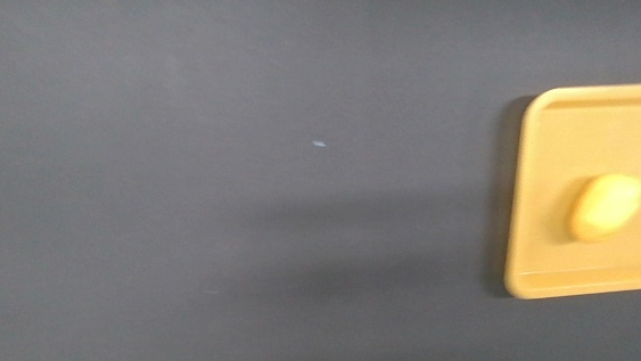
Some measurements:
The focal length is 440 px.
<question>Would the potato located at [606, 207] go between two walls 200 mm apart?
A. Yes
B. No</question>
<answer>A.</answer>
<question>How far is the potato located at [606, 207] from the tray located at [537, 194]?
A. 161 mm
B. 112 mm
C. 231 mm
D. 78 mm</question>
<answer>D.</answer>
